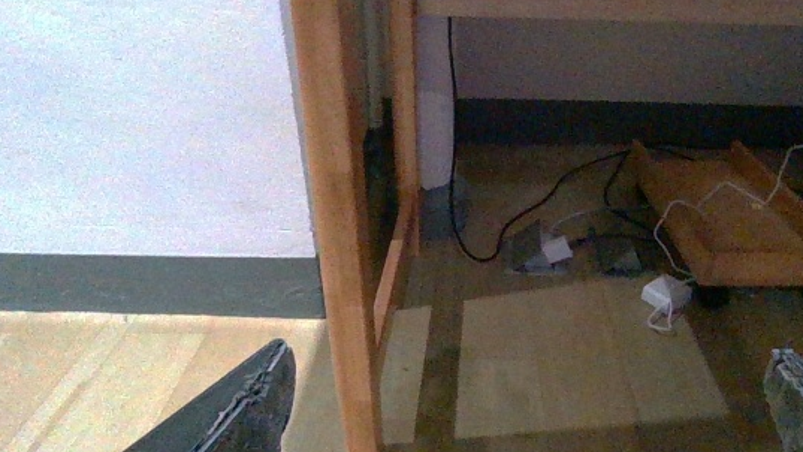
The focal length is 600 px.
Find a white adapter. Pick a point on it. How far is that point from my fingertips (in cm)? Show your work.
Where the fingertips would meet: pixel (528, 368), depth ≈ 10.2 cm
White adapter: pixel (667, 294), depth ≈ 93.6 cm
Ahead = object depth - fingertip depth = 93.6 - 10.2 = 83.4 cm
Right of the fingertips ≈ 29.1 cm
Down from the fingertips ≈ 6.0 cm
Straight-line distance = sqrt(ahead^2 + right^2 + down^2) = sqrt(83.4^2 + 29.1^2 + 6.0^2) = 88.5 cm
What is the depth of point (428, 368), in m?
0.823
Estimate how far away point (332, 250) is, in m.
0.505
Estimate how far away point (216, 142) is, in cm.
81.4
